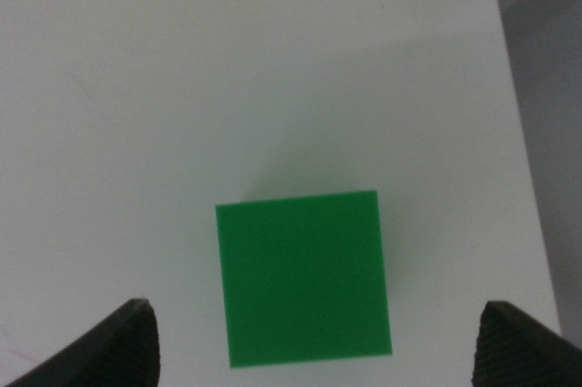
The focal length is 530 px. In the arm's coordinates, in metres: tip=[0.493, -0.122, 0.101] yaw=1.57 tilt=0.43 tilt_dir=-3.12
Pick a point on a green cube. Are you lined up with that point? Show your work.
Green cube: at (302, 278)
Spot straight below the gripper: (311, 320)
Gap right in the image: about -0.002 m
Gap up in the image: about 0.012 m
Image right, in the arm's axes = (cos(yaw), sin(yaw)) = (cos(1.57), sin(1.57)) = (0.001, 1.000)
Image up, in the arm's axes = (-sin(yaw), cos(yaw)) = (-1.000, 0.001)
Move = gap right * image right + gap up * image up = -0.002 * (0.001, 1.000) + 0.012 * (-1.000, 0.001) = (-0.012, -0.002) m
Goal = tip + move = (0.493, -0.122) + (-0.012, -0.002) = (0.481, -0.124) m
Distance to move = sqrt((-0.012)^2 + (-0.002)^2) = 0.012 m
Lined up (within 0.02 m)? 0.012 < 0.02, so yes
